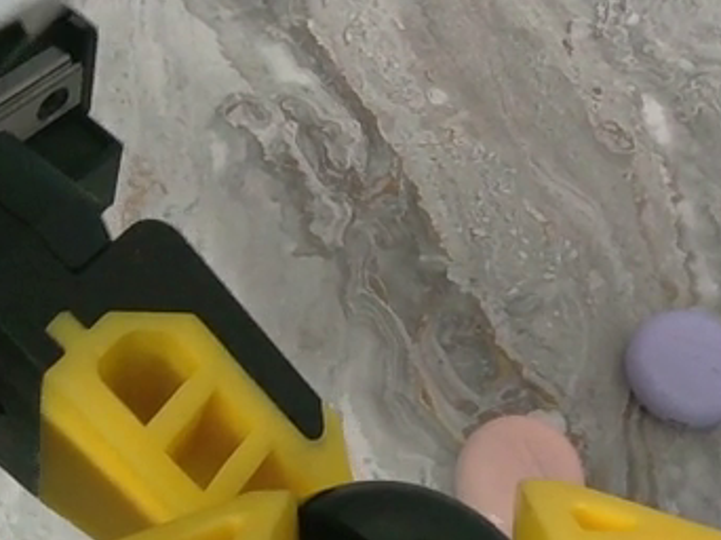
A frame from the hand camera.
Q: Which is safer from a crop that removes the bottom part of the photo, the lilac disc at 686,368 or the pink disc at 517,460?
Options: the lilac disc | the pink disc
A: the lilac disc
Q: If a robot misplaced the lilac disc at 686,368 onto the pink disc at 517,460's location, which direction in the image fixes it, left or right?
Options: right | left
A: right
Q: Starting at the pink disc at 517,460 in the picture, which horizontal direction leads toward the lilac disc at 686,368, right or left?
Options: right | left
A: right
